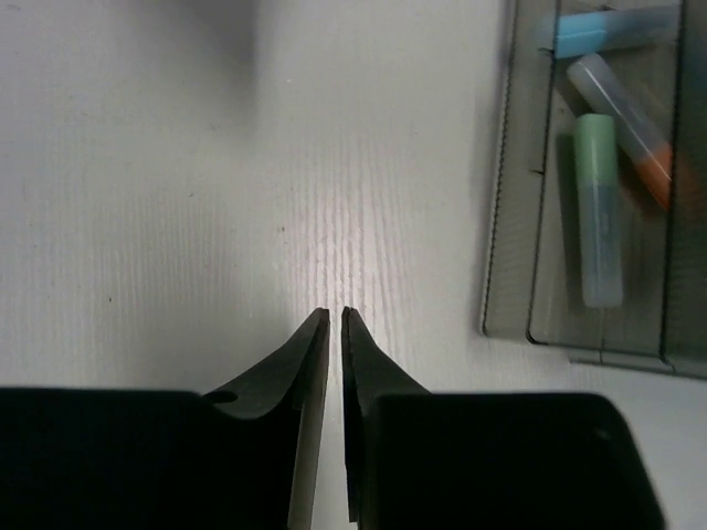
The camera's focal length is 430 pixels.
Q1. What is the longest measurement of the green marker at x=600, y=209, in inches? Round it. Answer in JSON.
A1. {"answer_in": 5}

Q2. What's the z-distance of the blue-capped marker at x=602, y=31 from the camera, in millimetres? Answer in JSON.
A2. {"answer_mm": 270}

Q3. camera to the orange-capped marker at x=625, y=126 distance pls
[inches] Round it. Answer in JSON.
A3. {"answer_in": 10}

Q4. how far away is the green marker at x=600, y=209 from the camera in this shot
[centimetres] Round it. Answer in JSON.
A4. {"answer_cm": 26}

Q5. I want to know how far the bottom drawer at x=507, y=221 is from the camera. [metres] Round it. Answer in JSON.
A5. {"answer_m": 0.25}

